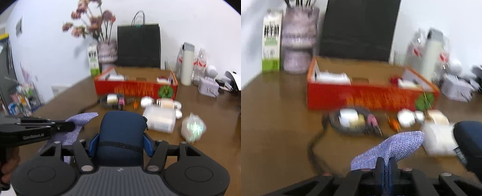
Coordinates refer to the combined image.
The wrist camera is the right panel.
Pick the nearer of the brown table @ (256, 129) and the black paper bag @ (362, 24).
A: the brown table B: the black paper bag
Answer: A
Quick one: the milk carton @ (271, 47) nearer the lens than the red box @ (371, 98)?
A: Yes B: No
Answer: B
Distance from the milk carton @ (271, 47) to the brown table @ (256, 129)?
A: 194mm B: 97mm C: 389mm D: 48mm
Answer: C
